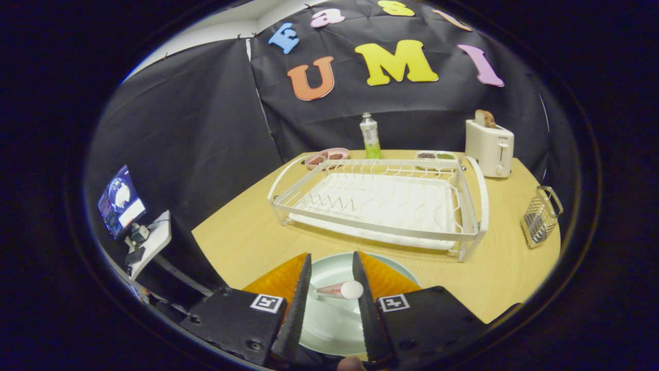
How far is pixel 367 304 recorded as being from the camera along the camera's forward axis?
0.067 meters

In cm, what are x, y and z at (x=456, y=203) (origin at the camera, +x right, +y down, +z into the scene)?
(28.8, 3.7, 31.0)

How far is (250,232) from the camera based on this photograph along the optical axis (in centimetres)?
37.0

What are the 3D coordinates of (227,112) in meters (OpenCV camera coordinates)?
(-0.596, -0.495, 0.676)

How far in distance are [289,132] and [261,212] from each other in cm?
70.2

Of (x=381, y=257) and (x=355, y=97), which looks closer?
(x=381, y=257)

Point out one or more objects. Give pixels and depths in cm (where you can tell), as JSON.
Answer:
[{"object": "spoon", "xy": [340, 291]}, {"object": "dish rack", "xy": [380, 204], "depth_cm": 36.5}, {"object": "screen", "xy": [119, 200]}, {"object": "plate", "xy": [330, 321]}, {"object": "bottle", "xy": [369, 136], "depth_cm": 54.6}, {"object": "light wooden table", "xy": [241, 236], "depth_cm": 35.9}]

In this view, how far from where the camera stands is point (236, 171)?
31.96 inches

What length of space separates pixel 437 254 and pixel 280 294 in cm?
25.3

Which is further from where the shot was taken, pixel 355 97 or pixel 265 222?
pixel 355 97

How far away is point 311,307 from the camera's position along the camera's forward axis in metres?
0.169

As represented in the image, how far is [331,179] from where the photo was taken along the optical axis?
531 millimetres

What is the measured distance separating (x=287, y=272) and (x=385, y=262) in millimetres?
157

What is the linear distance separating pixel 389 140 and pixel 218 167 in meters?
0.904

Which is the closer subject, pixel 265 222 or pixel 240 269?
pixel 240 269

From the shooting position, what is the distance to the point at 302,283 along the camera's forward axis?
0.302 ft

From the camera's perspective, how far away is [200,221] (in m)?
0.665

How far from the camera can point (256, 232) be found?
1.201 feet
